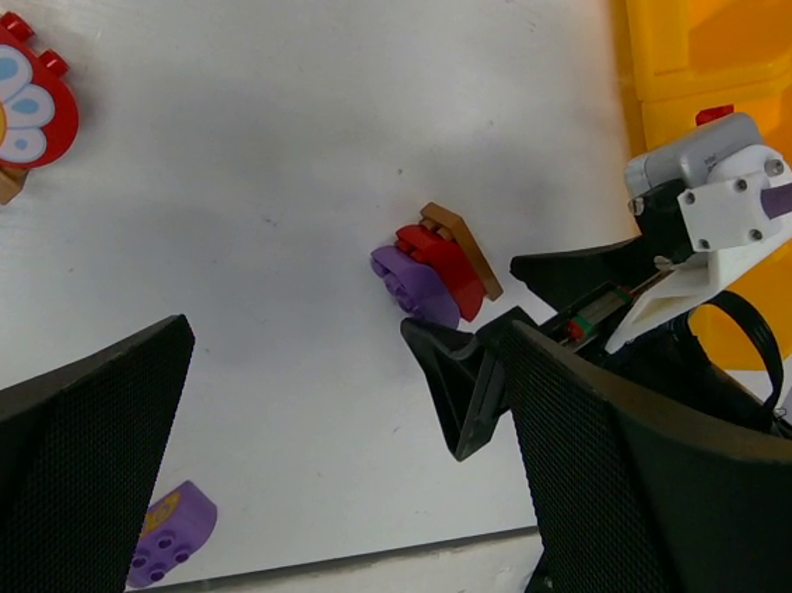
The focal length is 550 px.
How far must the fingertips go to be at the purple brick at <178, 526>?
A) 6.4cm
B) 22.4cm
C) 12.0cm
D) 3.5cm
B
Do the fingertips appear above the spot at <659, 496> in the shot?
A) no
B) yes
B
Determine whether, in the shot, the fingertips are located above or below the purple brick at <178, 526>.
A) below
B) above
B
